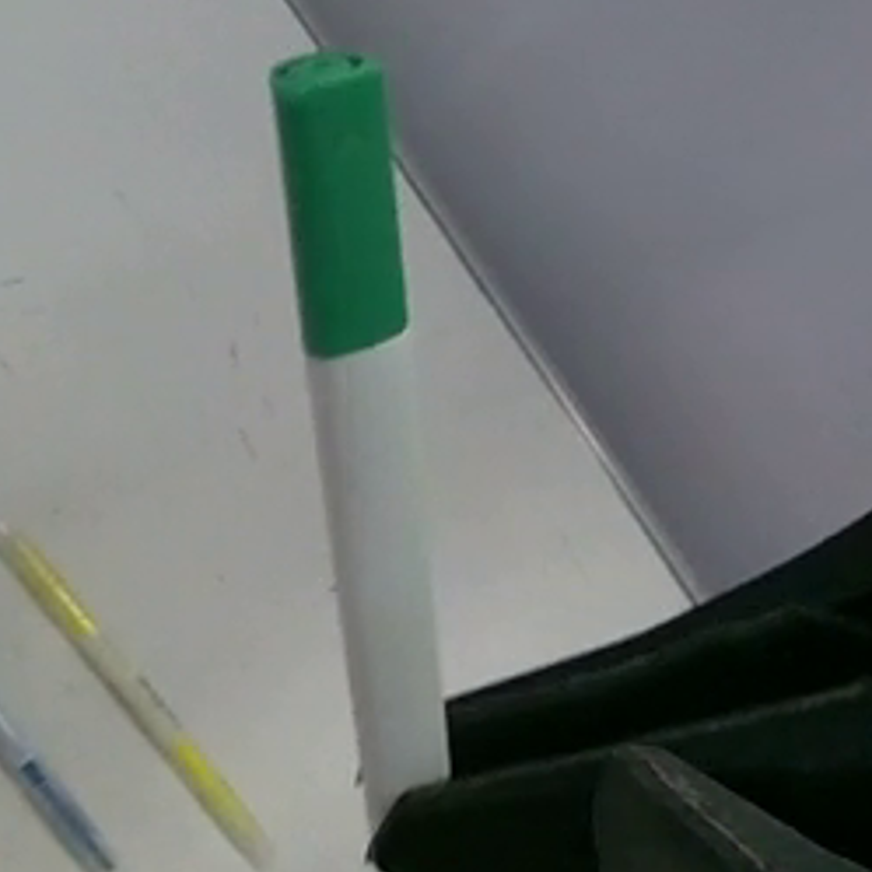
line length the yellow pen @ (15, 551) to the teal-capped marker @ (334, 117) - 36 centimetres
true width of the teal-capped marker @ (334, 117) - 1 centimetre
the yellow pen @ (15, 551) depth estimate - 48 centimetres
